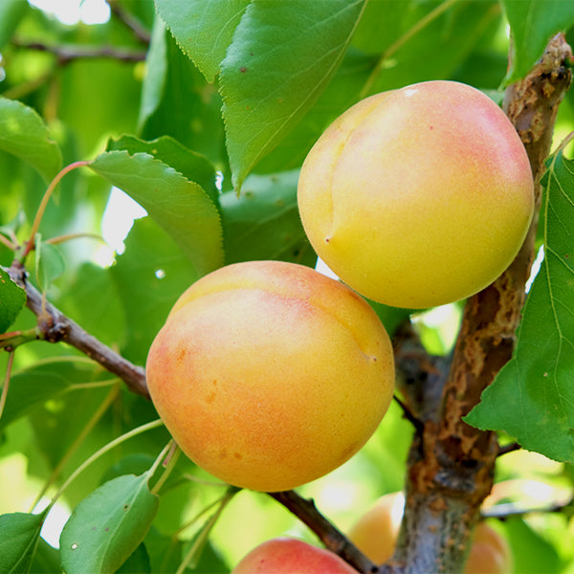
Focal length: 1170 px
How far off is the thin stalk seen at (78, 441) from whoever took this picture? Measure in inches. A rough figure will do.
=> 11 in
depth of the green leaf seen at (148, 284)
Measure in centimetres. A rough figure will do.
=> 28 cm
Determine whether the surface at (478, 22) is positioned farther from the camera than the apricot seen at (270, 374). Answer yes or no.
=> yes
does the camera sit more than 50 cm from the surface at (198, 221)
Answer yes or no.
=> no
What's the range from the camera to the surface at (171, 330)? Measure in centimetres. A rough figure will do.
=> 22 cm
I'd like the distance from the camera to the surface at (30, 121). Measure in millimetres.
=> 250 mm
